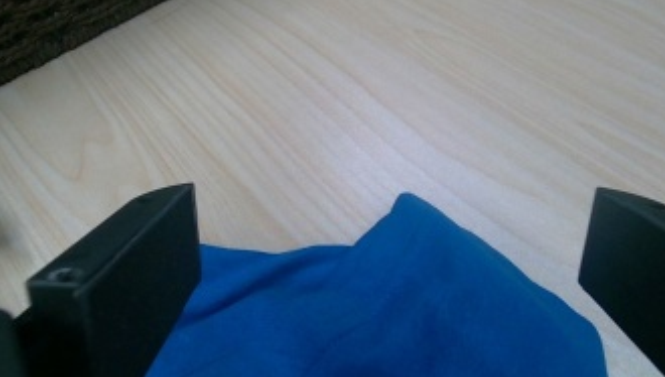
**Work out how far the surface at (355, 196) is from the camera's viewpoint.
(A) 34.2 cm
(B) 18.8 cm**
B

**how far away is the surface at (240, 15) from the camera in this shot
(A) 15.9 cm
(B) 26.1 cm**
B

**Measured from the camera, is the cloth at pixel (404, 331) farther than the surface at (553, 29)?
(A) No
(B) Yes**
A

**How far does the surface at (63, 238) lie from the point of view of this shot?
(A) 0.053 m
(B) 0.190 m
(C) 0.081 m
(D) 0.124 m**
B

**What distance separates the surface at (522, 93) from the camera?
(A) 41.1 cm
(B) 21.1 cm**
B

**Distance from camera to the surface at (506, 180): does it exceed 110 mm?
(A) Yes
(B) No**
A

